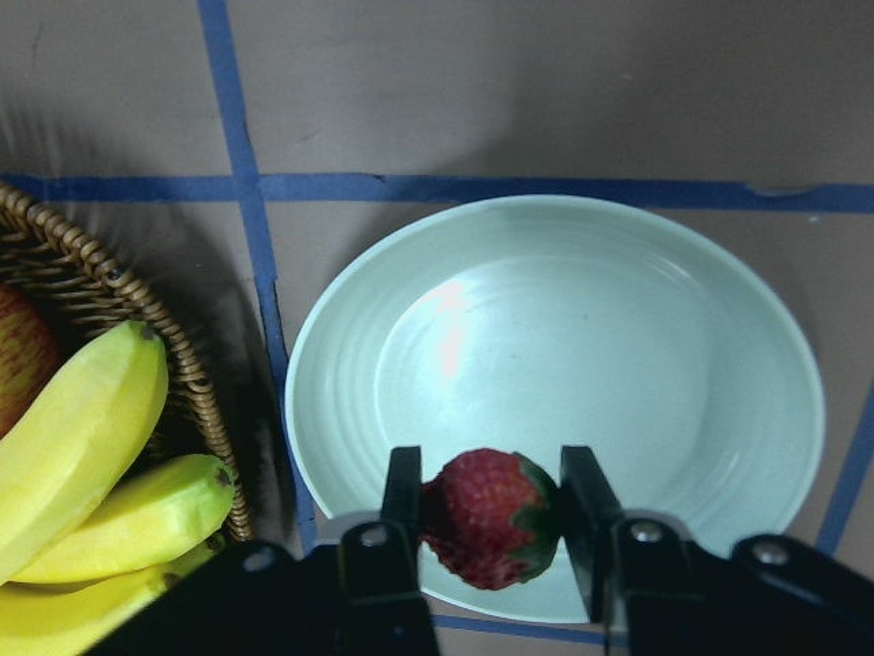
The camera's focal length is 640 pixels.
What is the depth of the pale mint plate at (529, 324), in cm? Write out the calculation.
Actual size ≈ 18.2 cm
Opposite edges: (297, 341), (823, 393)
Size in the image = sqrt((823 - 297)^2 + (393 - 341)^2) = 529 px
Distance from the camera = focal length * actual size / size in the image = 640 * 18.2 / 529 = 22.0 cm
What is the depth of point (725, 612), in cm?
9.7
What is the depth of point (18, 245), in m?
0.249
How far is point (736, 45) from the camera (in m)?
0.191
